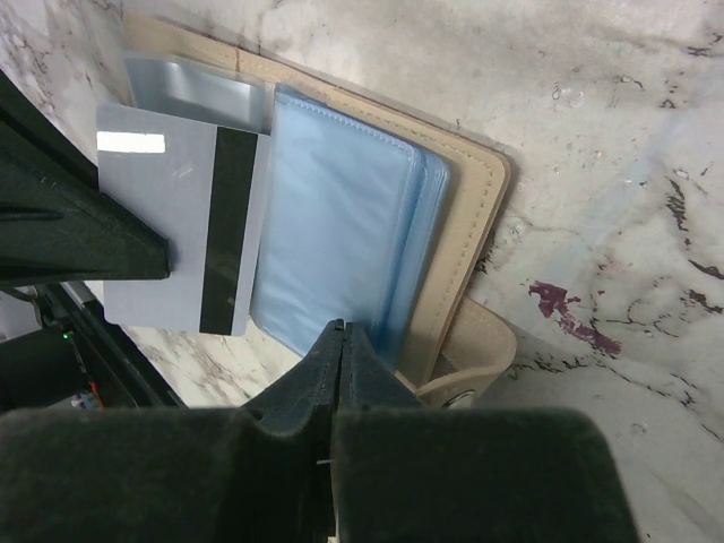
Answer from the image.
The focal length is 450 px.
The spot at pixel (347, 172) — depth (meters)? 0.130 meters.
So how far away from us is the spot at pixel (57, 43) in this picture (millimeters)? Somewhere near 247 millimeters.
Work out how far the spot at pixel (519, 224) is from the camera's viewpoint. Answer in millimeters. The camera is 112 millimeters from the spot at pixel (519, 224).
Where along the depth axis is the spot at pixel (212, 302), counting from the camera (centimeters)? About 17.2 centimeters from the camera.
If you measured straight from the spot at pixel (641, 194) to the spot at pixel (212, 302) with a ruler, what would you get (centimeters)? Roughly 14.5 centimeters in a straight line.
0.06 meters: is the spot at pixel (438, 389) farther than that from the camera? yes
